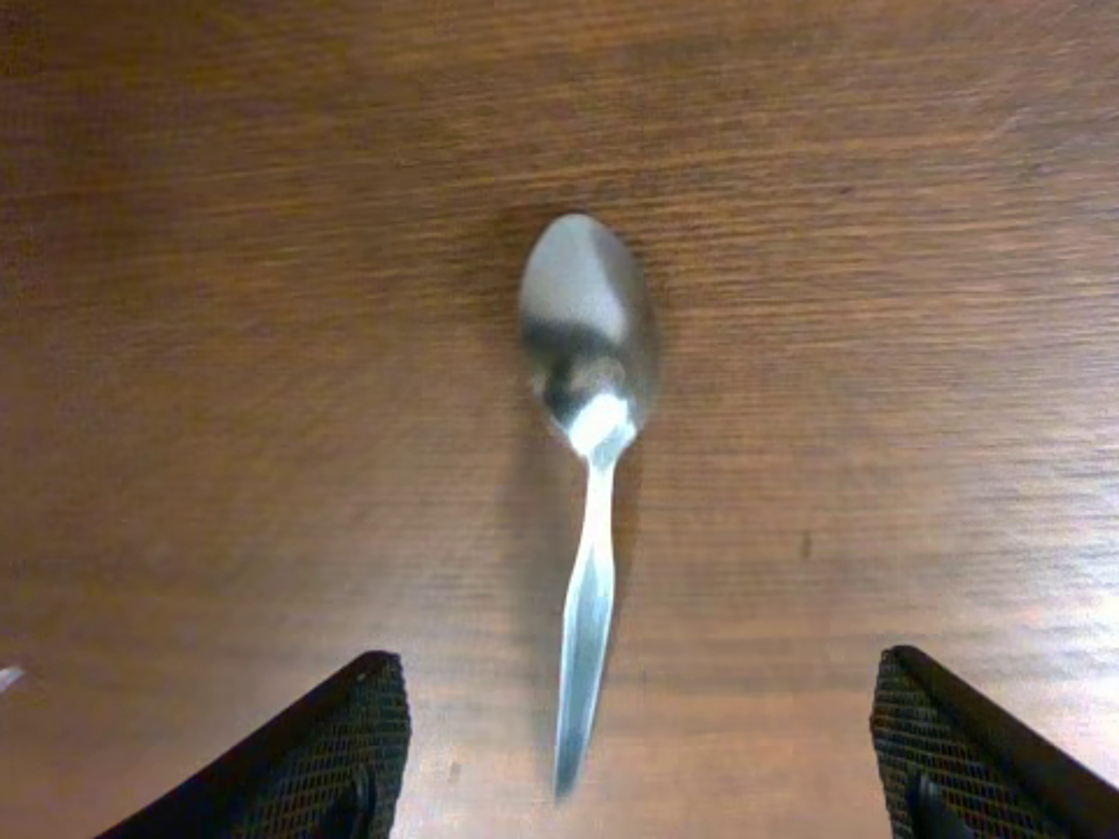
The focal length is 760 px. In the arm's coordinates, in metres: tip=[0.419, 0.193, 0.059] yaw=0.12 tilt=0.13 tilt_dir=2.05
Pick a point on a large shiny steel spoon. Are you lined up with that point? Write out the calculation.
Large shiny steel spoon: at (583, 294)
Spot straight below the gripper: (655, 484)
Offset right in the image ≈ -0.013 m
Offset up in the image ≈ 0.040 m
Image right, in the arm's axes = (cos(yaw), sin(yaw)) = (cos(0.12), sin(0.12)) = (0.993, 0.120)
Image up, in the arm's axes = (-sin(yaw), cos(yaw)) = (-0.120, 0.993)
Move = offset right * image right + offset up * image up = -0.013 * (0.993, 0.120) + 0.040 * (-0.120, 0.993) = (-0.018, 0.038) m
Goal = tip + move = (0.419, 0.193) + (-0.018, 0.038) = (0.401, 0.231) m
Distance to move = sqrt((-0.018)^2 + 0.038^2) = 0.042 m
Lined up (within 0.02 m)? 0.042 >= 0.02, so no
